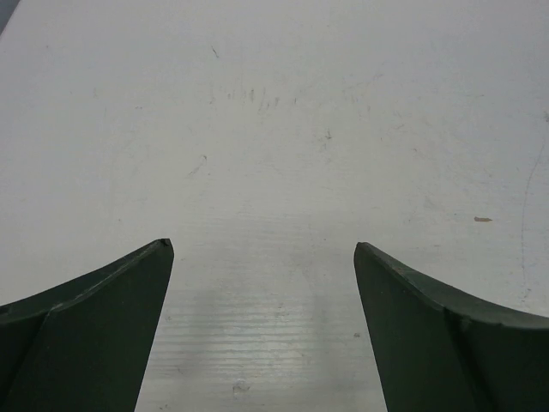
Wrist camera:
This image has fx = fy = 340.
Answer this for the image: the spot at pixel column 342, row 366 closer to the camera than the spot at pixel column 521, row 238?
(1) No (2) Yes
2
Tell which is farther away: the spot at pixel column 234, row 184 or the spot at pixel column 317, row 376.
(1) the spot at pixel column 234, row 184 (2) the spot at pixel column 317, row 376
1
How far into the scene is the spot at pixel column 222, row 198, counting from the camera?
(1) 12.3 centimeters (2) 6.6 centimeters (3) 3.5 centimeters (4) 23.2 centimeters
4
